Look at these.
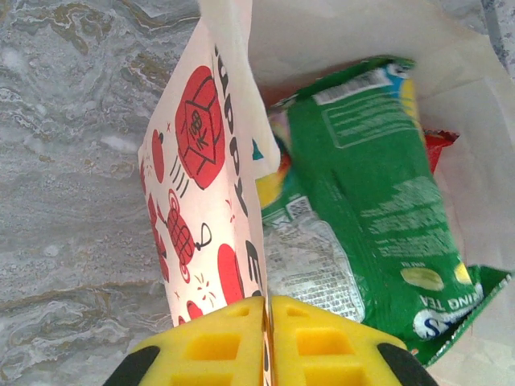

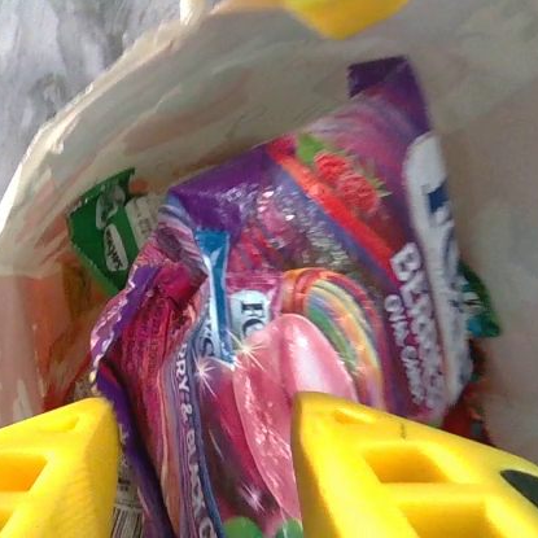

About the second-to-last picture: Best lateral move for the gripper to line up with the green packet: right.
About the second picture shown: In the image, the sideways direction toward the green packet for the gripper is left.
